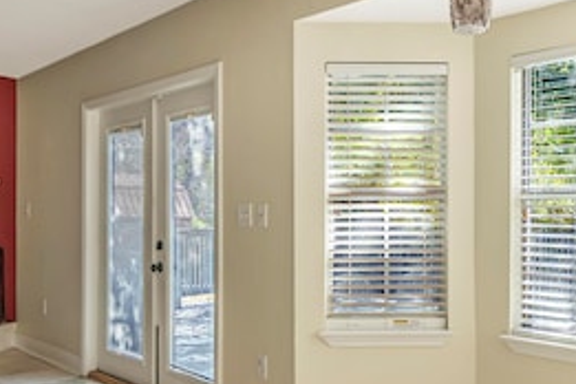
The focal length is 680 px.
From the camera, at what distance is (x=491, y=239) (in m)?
3.11

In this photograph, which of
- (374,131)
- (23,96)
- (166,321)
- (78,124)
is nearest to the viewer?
(374,131)

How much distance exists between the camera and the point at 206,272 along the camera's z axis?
4.26m

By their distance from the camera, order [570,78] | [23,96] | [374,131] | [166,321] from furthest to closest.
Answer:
1. [23,96]
2. [166,321]
3. [374,131]
4. [570,78]

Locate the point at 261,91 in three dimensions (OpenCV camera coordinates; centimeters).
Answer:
(-11, -52, 364)

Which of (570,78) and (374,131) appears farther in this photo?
(374,131)

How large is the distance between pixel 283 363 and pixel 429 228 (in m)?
1.00

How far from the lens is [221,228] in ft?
12.7

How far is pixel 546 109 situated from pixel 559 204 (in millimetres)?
439

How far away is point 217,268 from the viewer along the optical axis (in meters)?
3.91

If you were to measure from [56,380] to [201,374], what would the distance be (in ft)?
5.20

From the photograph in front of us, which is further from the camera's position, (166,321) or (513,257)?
(166,321)

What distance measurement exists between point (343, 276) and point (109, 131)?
2666mm

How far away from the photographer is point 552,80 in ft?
9.54

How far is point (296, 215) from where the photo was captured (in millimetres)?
3386

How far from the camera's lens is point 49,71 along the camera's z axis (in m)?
6.18

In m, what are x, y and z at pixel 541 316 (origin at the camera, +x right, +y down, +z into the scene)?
(1.17, 0.58, 2.93)

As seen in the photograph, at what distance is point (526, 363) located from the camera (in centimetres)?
294

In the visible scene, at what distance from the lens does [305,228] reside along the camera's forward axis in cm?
337

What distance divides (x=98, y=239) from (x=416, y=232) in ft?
9.72

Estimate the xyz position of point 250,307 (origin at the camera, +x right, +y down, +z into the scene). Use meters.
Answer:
(-0.18, 0.62, 3.68)

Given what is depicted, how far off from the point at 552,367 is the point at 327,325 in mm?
1118

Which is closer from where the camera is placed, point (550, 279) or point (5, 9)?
point (550, 279)
